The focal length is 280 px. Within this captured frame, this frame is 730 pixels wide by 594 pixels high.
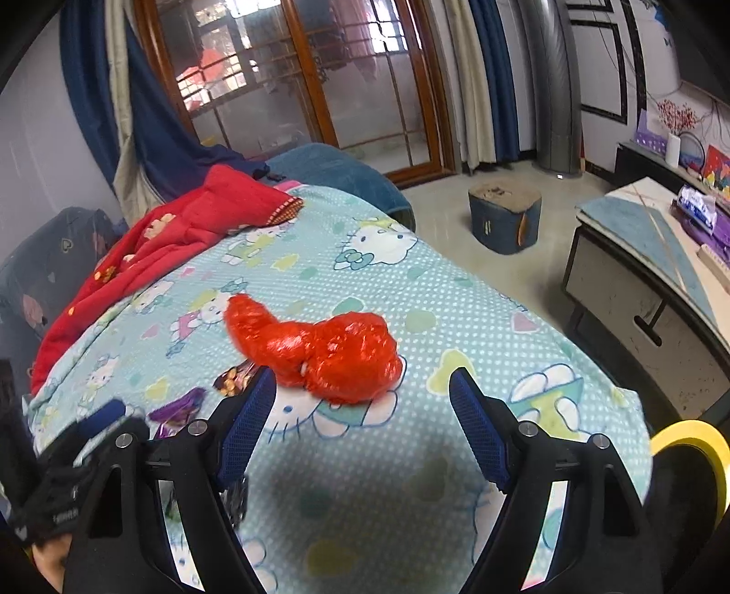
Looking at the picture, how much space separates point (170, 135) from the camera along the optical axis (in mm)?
1001

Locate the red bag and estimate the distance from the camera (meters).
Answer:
(328, 347), 0.163 meters

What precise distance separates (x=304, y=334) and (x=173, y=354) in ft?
0.677

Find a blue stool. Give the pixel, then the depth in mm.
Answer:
(504,221), 992 mm

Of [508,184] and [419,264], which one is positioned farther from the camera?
[508,184]

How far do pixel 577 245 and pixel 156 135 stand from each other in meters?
1.771

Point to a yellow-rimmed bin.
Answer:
(684, 438)

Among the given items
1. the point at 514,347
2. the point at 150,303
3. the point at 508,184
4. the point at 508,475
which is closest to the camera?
the point at 508,475

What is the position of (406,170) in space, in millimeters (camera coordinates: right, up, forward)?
(317, 931, 1849)

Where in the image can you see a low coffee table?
(638, 256)

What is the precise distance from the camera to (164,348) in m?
0.275

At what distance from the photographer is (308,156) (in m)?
1.099

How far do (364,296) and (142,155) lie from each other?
1.378 meters

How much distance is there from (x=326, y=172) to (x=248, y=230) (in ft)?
1.762

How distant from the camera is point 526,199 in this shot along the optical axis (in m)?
0.965

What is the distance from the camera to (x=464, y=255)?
1160mm

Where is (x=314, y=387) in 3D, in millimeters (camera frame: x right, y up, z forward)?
(-31, -56, 171)

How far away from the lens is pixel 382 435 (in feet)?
0.539

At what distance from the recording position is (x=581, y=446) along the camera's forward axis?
0.200 feet

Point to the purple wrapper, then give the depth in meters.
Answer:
(182, 409), 0.177 meters

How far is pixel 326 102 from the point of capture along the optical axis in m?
1.383

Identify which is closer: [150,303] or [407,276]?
[407,276]
